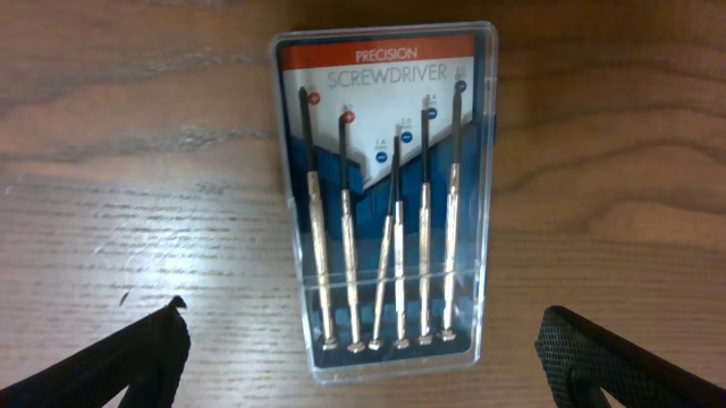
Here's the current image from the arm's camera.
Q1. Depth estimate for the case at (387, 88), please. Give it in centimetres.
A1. Relative to the camera, the case at (387, 88) sits at a depth of 12.0 centimetres.

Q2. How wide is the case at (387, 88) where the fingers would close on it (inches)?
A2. In reality, the case at (387, 88) is 2.9 inches wide.

